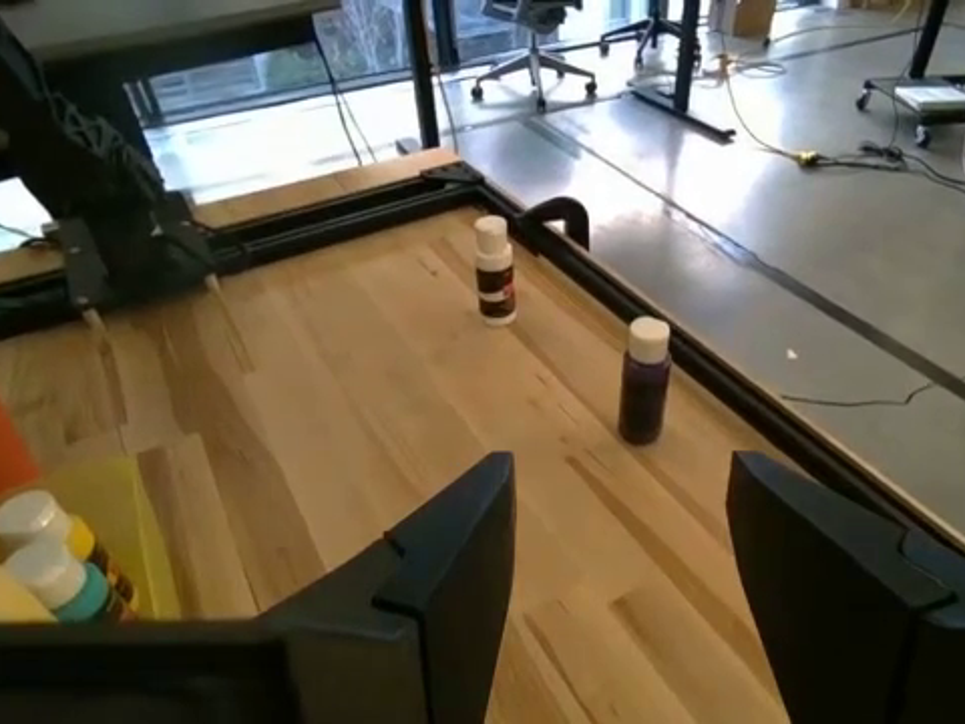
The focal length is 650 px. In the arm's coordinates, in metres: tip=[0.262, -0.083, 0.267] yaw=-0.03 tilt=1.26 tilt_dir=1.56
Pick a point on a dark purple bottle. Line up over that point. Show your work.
Dark purple bottle: at (646, 379)
Spot straight below the gripper: below the picture
Gap right in the picture ≈ 0.033 m
Gap up in the picture ≈ 0.275 m
Picture right, in the arm's axes = (cos(yaw), sin(yaw)) = (cos(-0.03), sin(-0.03)) = (1.000, -0.030)
Picture up, in the arm's axes = (-sin(yaw), cos(yaw)) = (0.030, 1.000)
Move = gap right × picture right + gap up × picture up = 0.033 × (1.000, -0.030) + 0.275 × (0.030, 1.000) = (0.041, 0.274) m
Target = tip + move = (0.262, -0.083) + (0.041, 0.274) = (0.303, 0.191) m
Length of the move = √(0.041² + 0.274²) = 0.277 m
Lined up already (within 0.02 m)? 0.277 ≥ 0.02, so no
